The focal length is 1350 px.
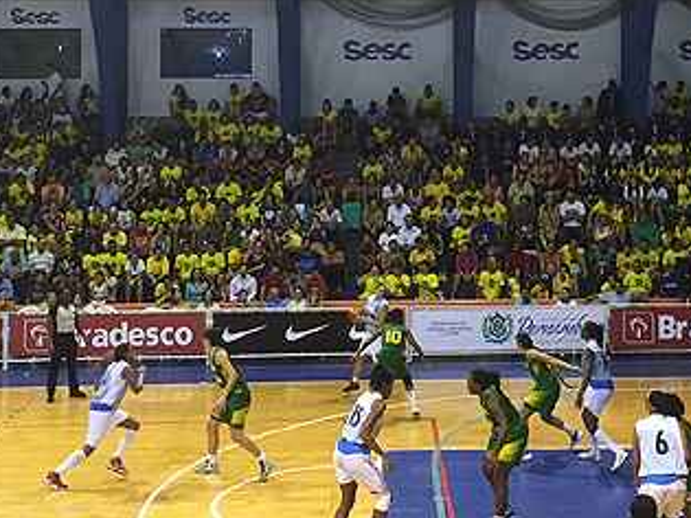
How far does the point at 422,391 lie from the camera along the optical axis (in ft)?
73.3

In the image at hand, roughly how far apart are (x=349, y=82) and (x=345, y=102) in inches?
28.6

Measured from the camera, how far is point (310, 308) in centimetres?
2533

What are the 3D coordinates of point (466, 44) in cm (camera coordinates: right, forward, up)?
(290, 3206, 515)

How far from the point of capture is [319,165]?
31.5 meters

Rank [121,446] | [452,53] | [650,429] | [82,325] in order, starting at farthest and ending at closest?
[452,53] → [82,325] → [121,446] → [650,429]

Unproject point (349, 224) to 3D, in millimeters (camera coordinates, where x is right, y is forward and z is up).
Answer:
(101, 29038, 739)

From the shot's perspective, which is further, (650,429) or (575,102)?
(575,102)

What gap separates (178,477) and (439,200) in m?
14.2

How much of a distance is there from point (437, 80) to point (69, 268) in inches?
443

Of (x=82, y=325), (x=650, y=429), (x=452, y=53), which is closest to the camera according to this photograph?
(x=650, y=429)

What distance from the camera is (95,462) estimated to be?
17129 mm

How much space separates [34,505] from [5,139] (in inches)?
737

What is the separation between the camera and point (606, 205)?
29.0 metres

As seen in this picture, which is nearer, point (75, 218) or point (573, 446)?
point (573, 446)

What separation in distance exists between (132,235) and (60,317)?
23.0 ft

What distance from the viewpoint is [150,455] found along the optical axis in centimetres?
1748

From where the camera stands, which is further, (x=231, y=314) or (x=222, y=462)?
(x=231, y=314)

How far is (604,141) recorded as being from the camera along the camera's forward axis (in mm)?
31184

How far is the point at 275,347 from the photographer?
25.4m

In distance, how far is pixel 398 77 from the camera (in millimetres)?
33883

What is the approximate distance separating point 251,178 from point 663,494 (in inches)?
792

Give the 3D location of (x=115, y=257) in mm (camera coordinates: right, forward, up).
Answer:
(-4549, 27062, 41)
